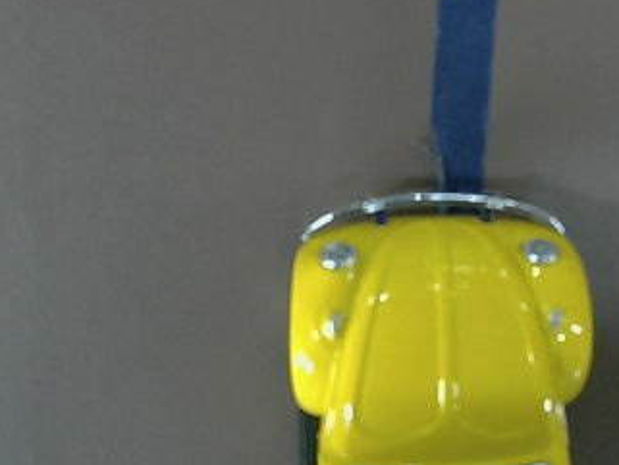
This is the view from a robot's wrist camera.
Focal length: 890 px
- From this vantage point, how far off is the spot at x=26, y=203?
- The spot at x=26, y=203 has a depth from the camera of 0.16 metres.
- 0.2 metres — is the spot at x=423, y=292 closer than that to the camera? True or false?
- true
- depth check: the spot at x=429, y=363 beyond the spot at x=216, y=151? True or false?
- false
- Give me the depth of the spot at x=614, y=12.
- The camera sees the spot at x=614, y=12 at a depth of 0.15 metres.
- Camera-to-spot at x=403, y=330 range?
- The camera is separated from the spot at x=403, y=330 by 0.13 metres.
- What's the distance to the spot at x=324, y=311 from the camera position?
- The camera sees the spot at x=324, y=311 at a depth of 0.13 metres.
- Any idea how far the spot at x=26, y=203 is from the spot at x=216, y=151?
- The estimated distance from the spot at x=216, y=151 to the spot at x=26, y=203 is 0.03 metres.
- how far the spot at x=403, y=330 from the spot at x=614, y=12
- Straight-line distance, the spot at x=403, y=330 to the spot at x=614, y=12: 0.07 metres.
